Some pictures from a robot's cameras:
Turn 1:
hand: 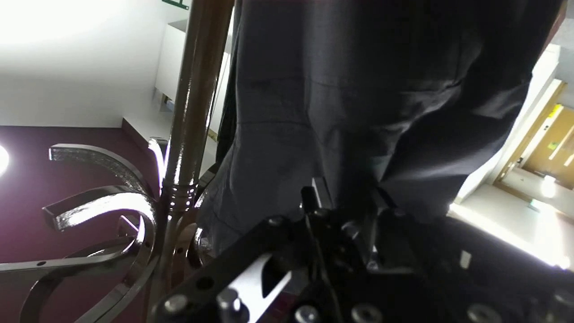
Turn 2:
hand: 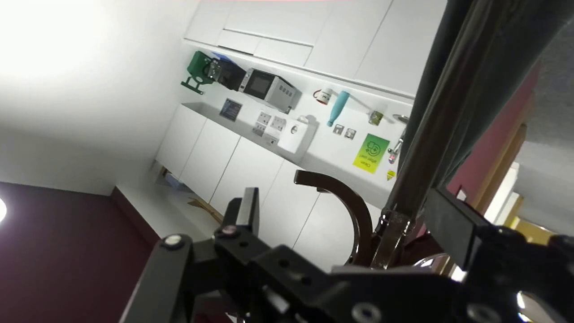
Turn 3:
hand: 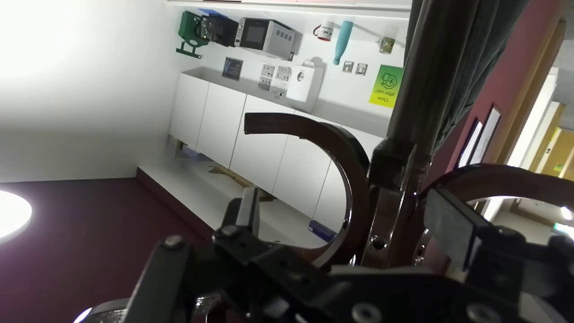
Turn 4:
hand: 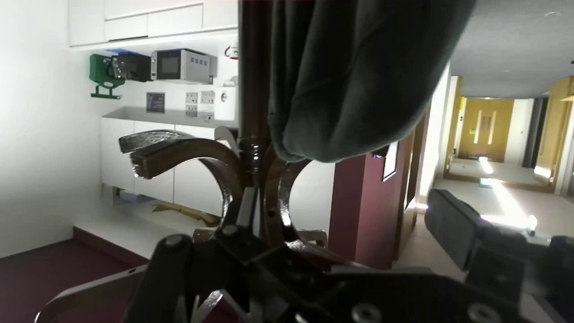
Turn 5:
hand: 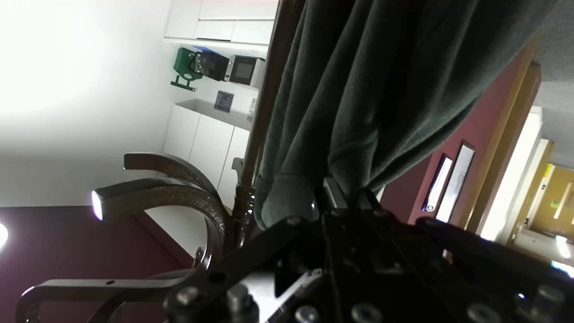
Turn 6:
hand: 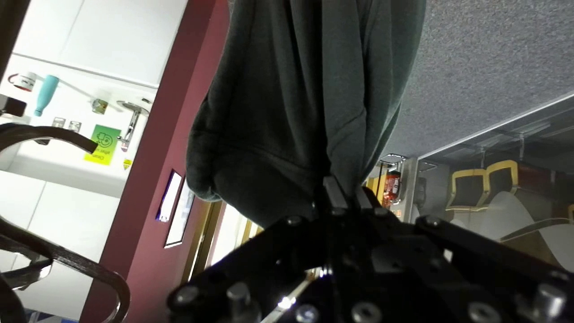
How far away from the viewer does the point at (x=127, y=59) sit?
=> about 6.1 ft
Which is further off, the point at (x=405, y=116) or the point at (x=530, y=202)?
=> the point at (x=405, y=116)
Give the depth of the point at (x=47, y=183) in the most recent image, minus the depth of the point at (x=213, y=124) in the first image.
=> -3.2 ft
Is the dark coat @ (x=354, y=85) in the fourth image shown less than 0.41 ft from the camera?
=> no
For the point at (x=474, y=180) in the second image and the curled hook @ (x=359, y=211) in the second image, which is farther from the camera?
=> the point at (x=474, y=180) in the second image
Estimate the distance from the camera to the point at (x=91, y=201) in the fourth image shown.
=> about 11.0 ft
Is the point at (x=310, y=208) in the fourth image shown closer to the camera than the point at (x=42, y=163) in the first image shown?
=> yes
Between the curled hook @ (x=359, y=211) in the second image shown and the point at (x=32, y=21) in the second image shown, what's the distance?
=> about 10.7 ft
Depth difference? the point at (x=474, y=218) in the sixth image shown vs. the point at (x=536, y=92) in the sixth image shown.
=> about 2.2 ft
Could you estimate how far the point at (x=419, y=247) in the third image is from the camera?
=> about 0.8 ft
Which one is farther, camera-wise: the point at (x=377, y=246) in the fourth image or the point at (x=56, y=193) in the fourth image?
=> the point at (x=56, y=193) in the fourth image
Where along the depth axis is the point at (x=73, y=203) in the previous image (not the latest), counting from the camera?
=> about 10.5 ft
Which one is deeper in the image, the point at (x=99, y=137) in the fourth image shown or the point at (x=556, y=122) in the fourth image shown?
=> the point at (x=556, y=122) in the fourth image shown
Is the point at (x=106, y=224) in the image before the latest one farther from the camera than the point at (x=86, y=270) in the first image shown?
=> yes
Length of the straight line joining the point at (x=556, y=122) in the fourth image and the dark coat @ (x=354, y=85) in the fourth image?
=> about 30.9 ft
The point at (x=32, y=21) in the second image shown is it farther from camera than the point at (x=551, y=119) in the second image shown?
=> no
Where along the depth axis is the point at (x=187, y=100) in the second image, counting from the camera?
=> about 12.0 ft
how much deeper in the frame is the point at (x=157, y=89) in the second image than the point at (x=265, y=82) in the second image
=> about 2.0 ft
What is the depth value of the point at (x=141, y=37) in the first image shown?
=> about 10.8 ft
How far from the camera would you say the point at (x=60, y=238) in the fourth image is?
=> about 10.3 ft
